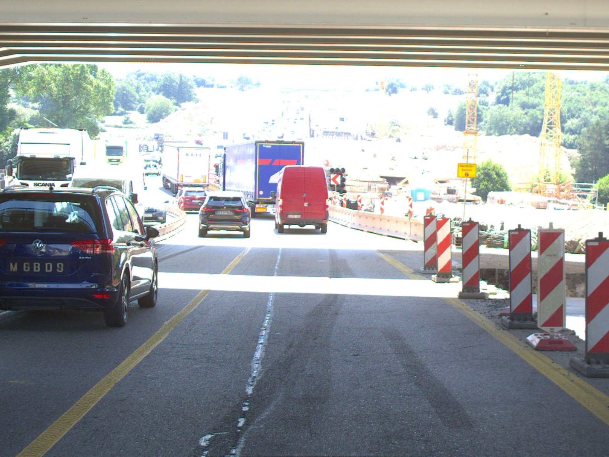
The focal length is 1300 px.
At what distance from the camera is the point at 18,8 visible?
107 ft

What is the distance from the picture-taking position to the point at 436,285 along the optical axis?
78.1 ft

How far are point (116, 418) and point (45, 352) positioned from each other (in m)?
4.08

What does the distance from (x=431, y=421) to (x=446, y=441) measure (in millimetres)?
811

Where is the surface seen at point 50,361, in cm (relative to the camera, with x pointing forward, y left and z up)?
(1245, 242, -126)

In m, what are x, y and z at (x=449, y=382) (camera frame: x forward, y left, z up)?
(11.40, -1.27, -1.33)

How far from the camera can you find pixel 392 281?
80.2 ft

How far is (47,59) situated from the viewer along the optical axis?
140 ft

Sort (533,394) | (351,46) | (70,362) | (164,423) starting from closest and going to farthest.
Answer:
(164,423), (533,394), (70,362), (351,46)

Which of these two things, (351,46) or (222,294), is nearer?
(222,294)

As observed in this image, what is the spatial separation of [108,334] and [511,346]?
4462 mm

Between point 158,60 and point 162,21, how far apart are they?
10.0 meters

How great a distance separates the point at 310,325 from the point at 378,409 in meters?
6.40

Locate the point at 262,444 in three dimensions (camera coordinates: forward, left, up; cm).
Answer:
(837, 27, -137)

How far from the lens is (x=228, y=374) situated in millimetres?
11625

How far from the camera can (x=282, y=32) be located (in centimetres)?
3323

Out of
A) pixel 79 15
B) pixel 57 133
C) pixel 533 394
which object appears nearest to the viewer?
pixel 533 394

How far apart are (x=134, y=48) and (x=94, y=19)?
5.47 m

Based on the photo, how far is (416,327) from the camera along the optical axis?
53.3 feet

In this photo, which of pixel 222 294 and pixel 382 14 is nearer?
pixel 222 294

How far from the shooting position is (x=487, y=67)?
129 ft

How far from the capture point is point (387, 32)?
107 feet

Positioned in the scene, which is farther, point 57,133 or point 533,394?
point 57,133
